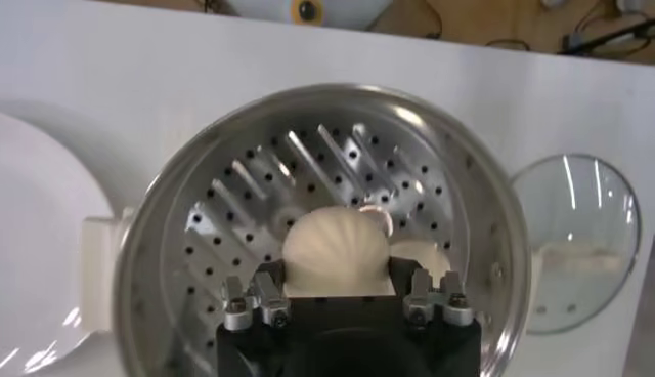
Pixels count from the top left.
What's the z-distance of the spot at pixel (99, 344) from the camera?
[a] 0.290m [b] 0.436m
[b] 0.436m
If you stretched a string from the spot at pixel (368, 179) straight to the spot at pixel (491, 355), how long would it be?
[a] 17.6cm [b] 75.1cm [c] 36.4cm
[a] 17.6cm
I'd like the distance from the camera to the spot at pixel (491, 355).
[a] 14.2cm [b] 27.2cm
[b] 27.2cm
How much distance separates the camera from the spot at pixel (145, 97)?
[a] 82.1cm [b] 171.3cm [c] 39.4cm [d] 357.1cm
[c] 39.4cm
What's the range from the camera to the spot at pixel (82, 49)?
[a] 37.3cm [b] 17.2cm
[a] 37.3cm
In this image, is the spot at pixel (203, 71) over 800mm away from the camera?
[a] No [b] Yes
[a] No
